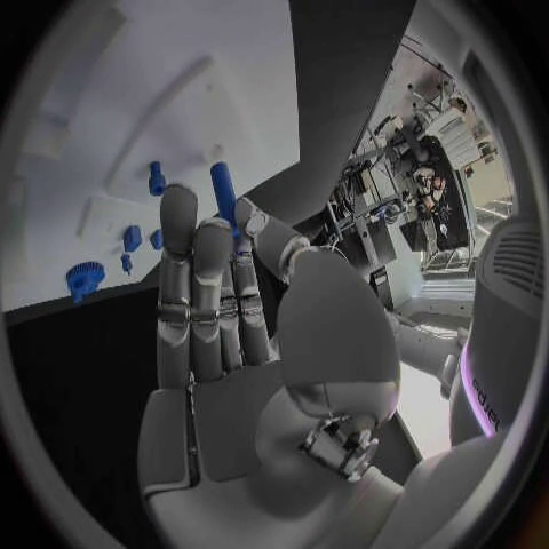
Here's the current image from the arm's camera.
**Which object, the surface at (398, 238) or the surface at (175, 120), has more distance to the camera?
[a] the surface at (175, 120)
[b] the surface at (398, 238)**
[b]

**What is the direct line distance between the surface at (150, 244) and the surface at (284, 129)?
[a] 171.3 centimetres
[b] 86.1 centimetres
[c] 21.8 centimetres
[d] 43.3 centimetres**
[c]

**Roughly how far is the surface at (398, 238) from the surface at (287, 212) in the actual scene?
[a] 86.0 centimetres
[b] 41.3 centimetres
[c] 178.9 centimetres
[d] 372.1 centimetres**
[d]

